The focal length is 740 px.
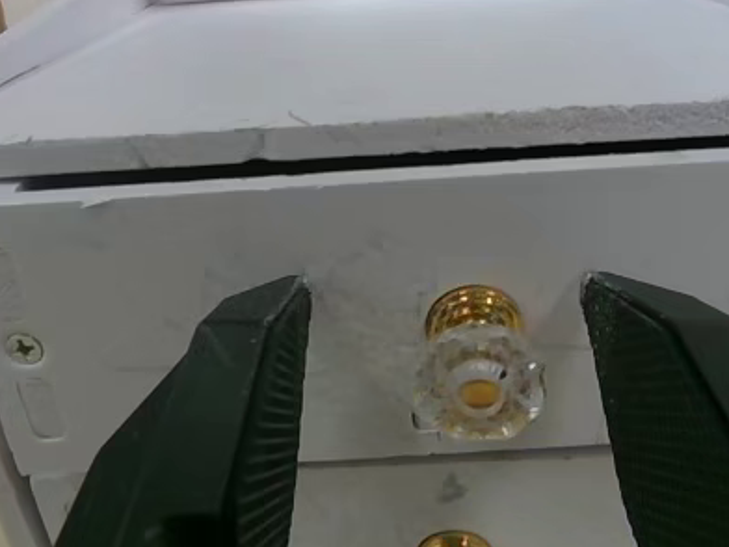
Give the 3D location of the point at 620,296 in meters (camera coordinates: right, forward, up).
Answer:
(0.030, 0.085, -0.003)

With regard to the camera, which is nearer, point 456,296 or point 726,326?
point 726,326

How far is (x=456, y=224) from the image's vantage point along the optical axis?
103mm

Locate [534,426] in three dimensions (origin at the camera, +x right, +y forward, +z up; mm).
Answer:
(27, 119, -24)

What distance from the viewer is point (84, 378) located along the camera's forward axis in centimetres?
11.8

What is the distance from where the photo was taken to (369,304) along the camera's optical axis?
108 millimetres

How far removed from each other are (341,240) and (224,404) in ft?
0.135

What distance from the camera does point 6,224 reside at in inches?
4.13

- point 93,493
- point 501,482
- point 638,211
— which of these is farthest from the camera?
point 501,482

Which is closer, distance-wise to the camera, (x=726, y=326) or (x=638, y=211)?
(x=726, y=326)

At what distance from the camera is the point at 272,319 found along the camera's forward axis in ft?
0.263

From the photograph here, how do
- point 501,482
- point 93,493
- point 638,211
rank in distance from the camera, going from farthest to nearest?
1. point 501,482
2. point 638,211
3. point 93,493

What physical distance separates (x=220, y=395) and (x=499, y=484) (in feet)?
0.239

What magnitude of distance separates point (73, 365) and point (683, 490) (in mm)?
89

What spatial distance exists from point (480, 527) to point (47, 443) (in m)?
0.075

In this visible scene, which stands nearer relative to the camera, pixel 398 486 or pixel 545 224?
pixel 545 224

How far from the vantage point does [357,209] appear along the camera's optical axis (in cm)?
10.2

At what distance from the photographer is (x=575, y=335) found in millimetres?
110

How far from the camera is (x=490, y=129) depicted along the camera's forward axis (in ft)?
0.323

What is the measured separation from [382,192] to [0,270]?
0.057 metres

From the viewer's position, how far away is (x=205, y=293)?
109mm

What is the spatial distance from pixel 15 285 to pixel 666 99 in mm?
97

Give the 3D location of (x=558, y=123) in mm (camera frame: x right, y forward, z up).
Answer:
(26, 98, 20)
